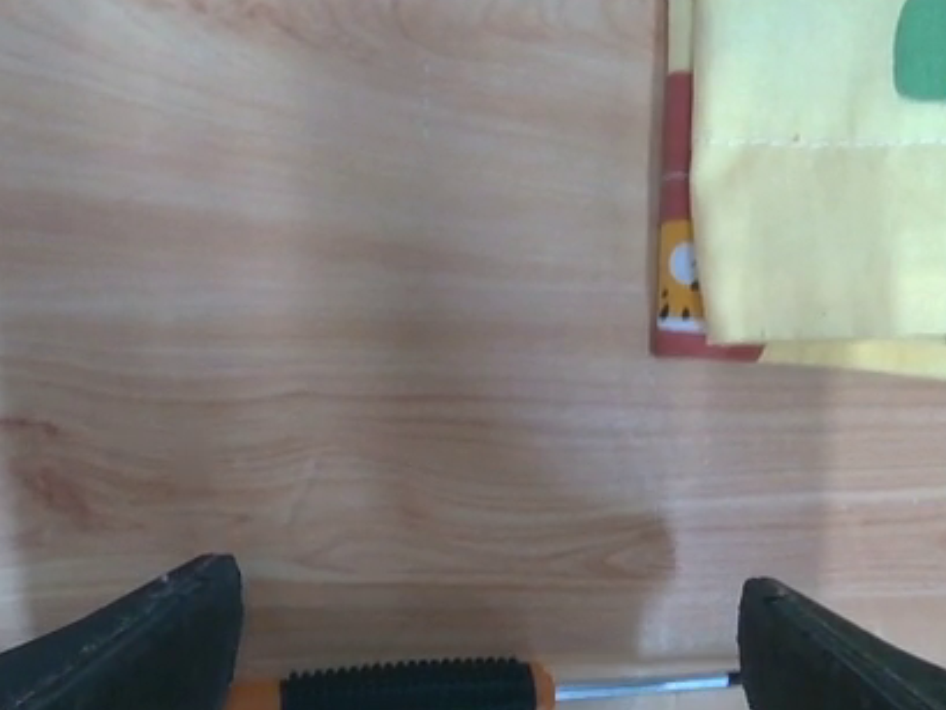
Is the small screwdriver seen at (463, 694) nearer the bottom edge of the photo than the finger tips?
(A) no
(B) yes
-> B
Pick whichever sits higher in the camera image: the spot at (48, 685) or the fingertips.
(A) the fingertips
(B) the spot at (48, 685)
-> A
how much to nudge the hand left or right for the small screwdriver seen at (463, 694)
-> Left by 3 mm
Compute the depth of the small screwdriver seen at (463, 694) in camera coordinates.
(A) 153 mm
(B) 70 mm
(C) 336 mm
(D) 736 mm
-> A
